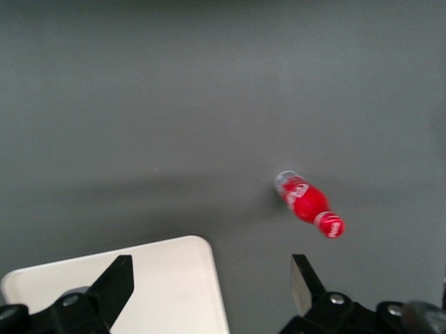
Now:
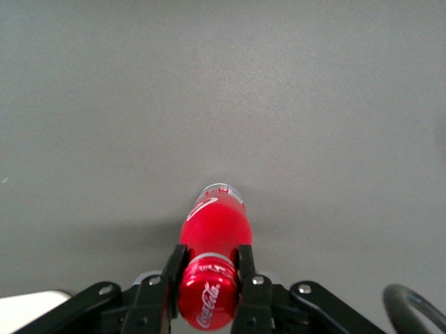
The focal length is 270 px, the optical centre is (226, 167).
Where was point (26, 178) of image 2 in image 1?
[168, 166]
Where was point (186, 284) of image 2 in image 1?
moved
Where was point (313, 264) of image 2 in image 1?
[348, 210]
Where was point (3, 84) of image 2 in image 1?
[150, 105]
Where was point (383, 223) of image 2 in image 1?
[393, 182]
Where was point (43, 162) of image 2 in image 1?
[178, 155]
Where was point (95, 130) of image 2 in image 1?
[212, 133]
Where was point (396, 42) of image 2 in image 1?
[409, 62]
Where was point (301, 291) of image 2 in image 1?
on the gripper
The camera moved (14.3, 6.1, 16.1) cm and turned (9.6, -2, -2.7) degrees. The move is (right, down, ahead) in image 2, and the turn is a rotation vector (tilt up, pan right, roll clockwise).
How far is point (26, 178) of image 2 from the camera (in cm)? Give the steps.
Match in image 1: (168, 166)
Lens distortion: small
With the camera's turn undone = (168, 166) rotated by (-9.6, 2, 2.7) degrees = (176, 209)
Shift in x = 176 − 26 = 150 px
Pixels from centre = 176 − 226 = -50 px
Depth = (focal length × move right − pixels from centre × move ahead) / shift = (270 × 14.3 − (-50) × 16.1) / 150 = (3861 − (-805)) / 150 = 4666 / 150 = 31.1 cm
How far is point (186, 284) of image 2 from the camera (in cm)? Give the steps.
Match in image 1: it moved, so can't triangulate
Depth by eye ≈ 10.8 cm
